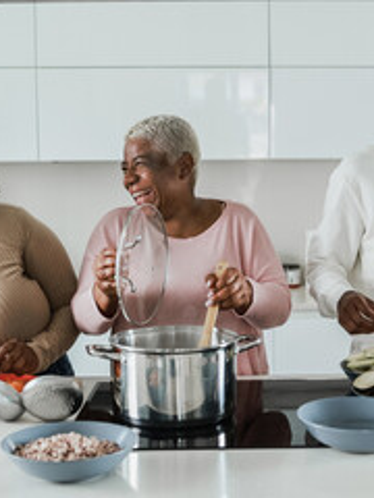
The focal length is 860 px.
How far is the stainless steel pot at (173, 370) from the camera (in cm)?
154.5
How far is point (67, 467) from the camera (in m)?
1.327
